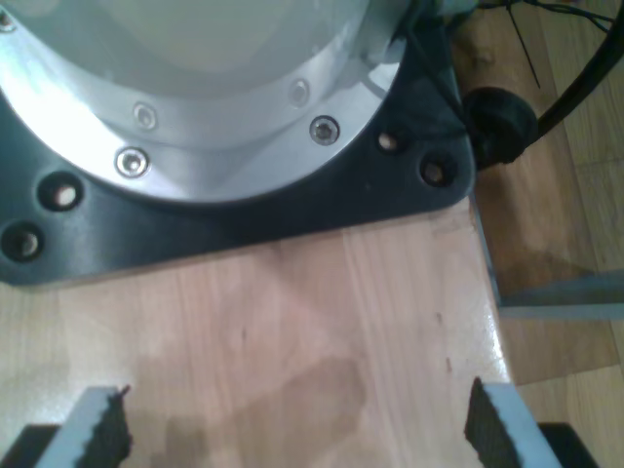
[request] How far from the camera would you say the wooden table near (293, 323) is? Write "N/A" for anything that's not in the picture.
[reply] ~180 mm
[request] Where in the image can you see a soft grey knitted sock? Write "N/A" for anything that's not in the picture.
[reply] N/A
